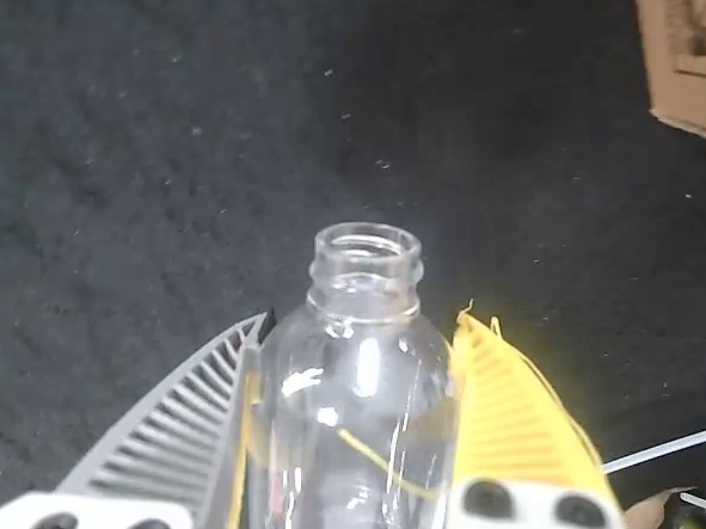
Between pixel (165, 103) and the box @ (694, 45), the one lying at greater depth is pixel (165, 103).
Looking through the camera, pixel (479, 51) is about 0.149m away.
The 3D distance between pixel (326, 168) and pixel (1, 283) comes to 0.115m.
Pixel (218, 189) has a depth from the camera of 0.165m.
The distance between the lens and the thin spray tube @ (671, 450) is 0.208m.
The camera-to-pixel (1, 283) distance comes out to 0.178m.
